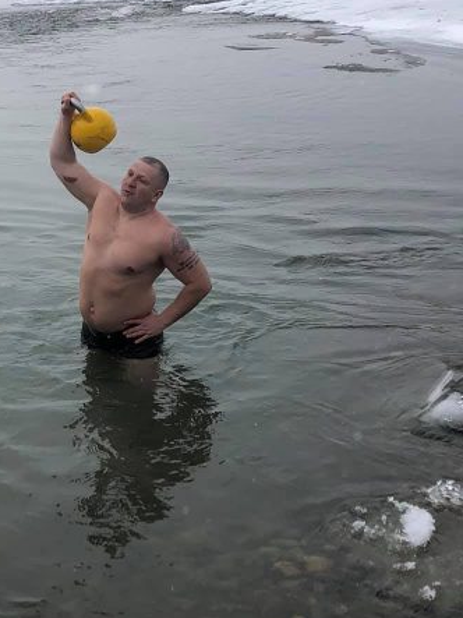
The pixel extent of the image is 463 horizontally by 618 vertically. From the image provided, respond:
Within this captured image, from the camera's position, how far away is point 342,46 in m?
18.3

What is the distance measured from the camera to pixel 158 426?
16.2ft

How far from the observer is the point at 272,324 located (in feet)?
20.1

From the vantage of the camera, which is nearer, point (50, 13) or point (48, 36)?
point (48, 36)

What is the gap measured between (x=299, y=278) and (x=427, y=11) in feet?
57.0

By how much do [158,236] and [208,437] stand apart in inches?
42.2

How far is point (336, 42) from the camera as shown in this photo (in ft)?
62.1

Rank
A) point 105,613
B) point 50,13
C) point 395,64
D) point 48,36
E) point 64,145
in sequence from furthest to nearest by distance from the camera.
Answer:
point 50,13, point 48,36, point 395,64, point 64,145, point 105,613

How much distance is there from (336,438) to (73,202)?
14.5ft

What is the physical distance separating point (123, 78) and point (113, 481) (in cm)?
1204

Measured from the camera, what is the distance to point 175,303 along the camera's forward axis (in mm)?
5239

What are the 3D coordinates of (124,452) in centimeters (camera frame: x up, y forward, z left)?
(-69, 471, 53)

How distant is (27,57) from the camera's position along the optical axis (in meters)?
18.5

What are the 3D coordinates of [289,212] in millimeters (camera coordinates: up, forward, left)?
(859, 8312, -508)

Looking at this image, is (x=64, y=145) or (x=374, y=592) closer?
(x=374, y=592)

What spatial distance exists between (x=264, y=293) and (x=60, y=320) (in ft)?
4.70

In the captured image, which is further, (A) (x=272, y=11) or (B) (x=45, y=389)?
(A) (x=272, y=11)

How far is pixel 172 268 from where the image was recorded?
16.9 feet

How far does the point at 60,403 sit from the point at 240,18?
20808mm

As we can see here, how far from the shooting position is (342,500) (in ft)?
14.1

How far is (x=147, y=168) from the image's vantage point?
494 cm

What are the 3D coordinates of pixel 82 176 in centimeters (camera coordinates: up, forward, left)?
(77, 536, 86)

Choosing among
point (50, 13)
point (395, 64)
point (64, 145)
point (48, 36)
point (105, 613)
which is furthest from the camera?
point (50, 13)
